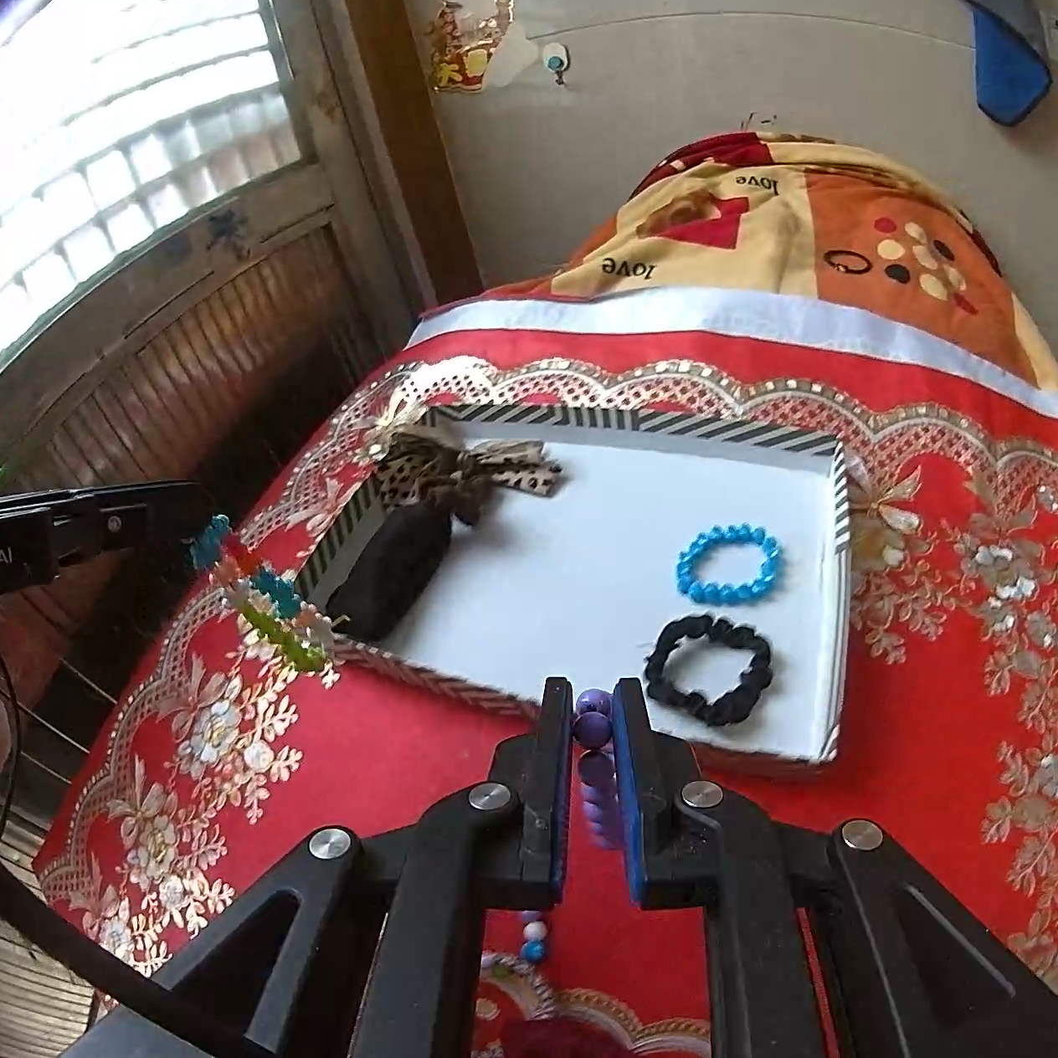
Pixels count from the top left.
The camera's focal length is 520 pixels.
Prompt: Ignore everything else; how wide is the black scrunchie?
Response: 5.9 centimetres

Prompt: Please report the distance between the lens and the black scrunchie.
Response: 23.3 centimetres

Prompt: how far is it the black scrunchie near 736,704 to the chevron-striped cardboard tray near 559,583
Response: 13.1 centimetres

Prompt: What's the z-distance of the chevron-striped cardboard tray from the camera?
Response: 31.4 centimetres

